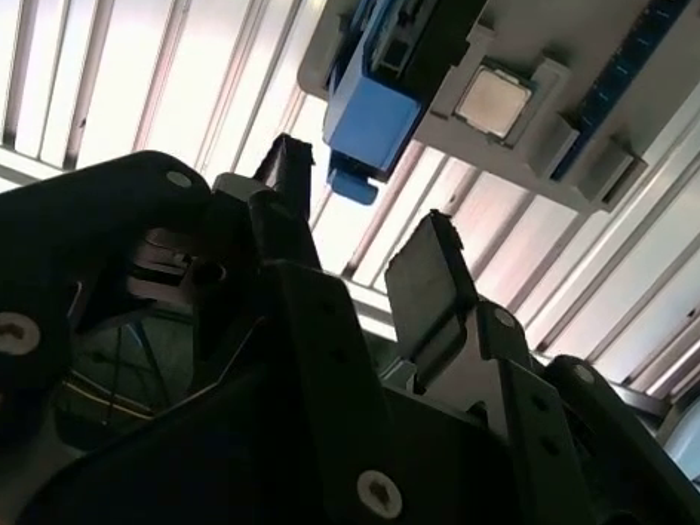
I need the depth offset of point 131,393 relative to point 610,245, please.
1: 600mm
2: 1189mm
2
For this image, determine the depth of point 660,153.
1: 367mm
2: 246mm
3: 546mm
1
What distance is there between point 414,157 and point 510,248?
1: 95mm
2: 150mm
1
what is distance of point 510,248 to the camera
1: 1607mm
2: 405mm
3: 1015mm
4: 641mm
2
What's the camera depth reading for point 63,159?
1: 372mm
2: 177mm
1
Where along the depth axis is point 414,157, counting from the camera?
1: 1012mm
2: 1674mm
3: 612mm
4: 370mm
4
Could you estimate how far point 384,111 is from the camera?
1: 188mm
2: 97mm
1
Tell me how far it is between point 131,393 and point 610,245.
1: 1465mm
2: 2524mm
1
